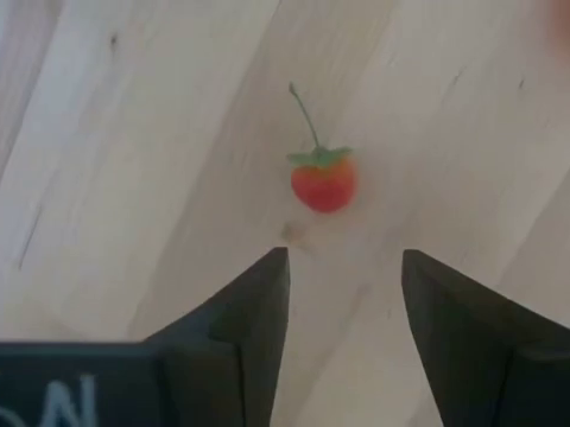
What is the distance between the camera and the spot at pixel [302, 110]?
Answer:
about 16.8 centimetres
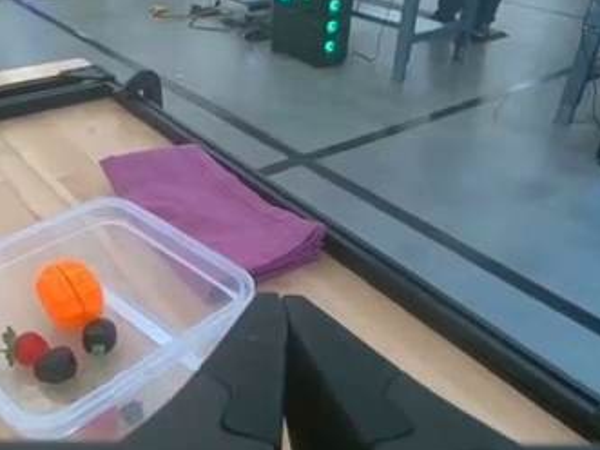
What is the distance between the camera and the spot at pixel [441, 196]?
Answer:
about 240.2 centimetres
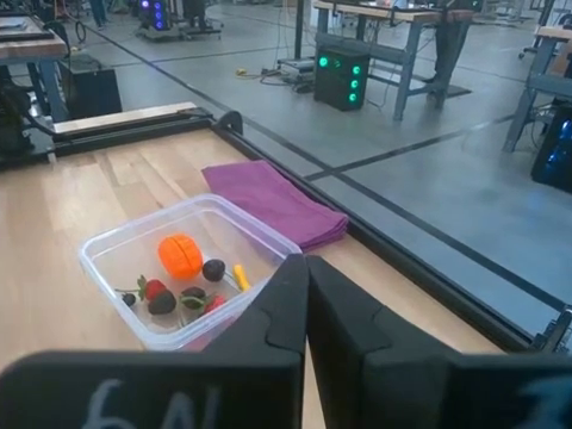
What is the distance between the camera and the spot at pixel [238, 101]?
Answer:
about 366.5 centimetres
